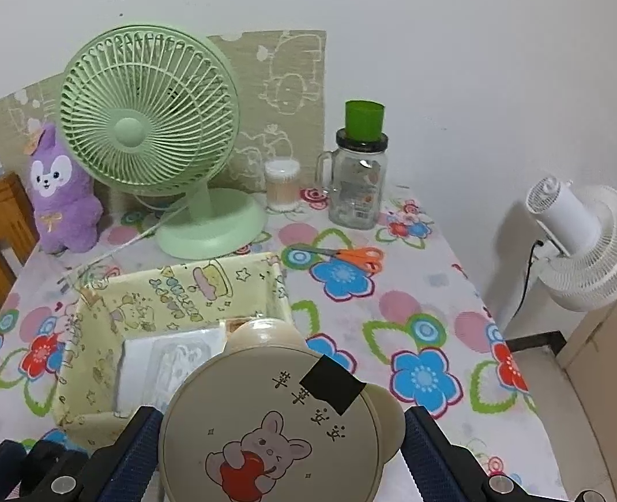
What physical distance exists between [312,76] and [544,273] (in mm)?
591

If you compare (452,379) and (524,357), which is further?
(524,357)

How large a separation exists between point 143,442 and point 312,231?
45.8 centimetres

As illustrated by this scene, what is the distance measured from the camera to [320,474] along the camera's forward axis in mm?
93

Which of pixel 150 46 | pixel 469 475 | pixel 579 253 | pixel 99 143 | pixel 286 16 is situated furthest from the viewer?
pixel 579 253

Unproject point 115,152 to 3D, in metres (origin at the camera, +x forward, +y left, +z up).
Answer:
(0.332, 0.202, 0.115)

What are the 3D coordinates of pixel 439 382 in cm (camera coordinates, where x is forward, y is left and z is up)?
(33.3, -13.9, -13.1)

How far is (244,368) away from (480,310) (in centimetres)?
39.1

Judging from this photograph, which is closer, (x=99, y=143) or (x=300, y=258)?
(x=99, y=143)

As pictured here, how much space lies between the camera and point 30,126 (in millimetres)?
450

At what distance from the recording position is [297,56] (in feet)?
1.635

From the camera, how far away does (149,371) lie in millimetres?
325

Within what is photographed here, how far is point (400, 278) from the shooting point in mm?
453

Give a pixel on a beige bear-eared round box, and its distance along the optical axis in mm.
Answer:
[271,460], 95 mm

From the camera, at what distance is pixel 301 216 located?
564 millimetres

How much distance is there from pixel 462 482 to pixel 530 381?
139.8cm

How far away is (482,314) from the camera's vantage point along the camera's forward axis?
16.16 inches

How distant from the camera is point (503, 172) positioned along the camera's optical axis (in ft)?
2.229

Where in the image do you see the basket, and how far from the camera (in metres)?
[78,350], 0.252 metres
